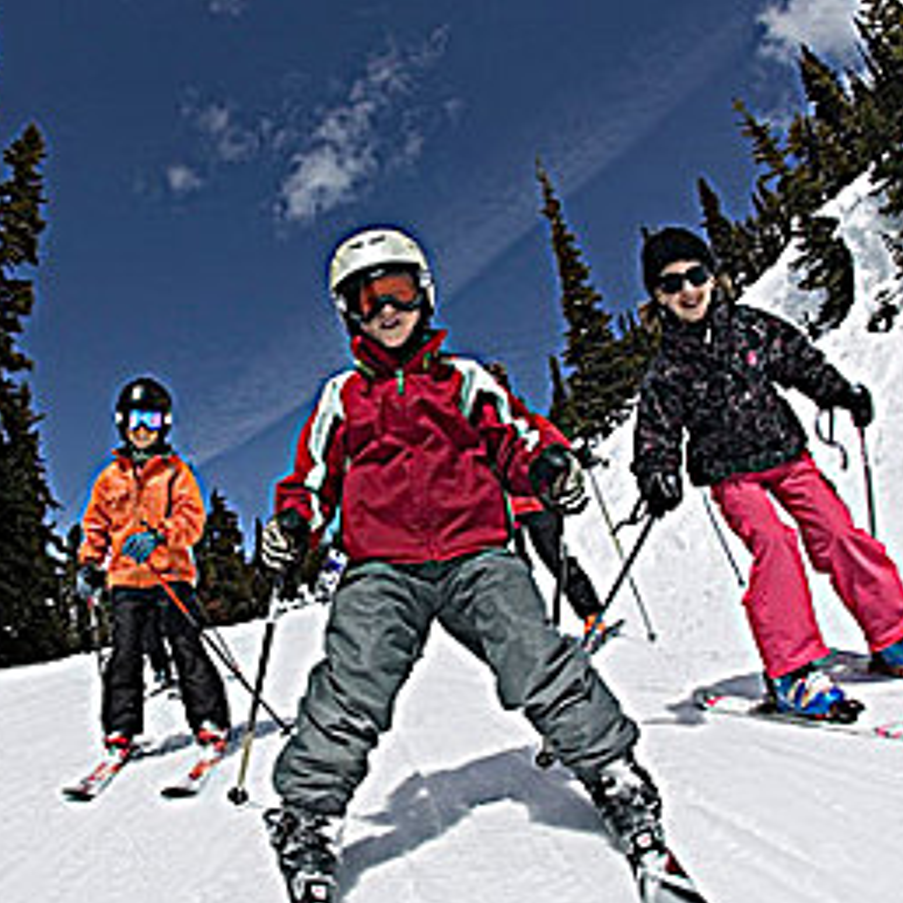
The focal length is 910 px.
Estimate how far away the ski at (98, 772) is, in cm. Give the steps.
Endpoints: (70, 801), (133, 744)
True size ≈ 40.4 cm
Size in the image = √((133 - 70)² + (801 - 744)²) = 85 px
Distance = focal length · true size / size in the image = 910 · 40.4 / 85 = 432.5 cm
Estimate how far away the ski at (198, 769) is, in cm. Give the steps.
Endpoints: (224, 740), (172, 799)
True size ≈ 37.2 cm
Size in the image = √((224 - 172)² + (799 - 740)²) = 79 px
Distance = focal length · true size / size in the image = 910 · 37.2 / 79 = 428.5 cm
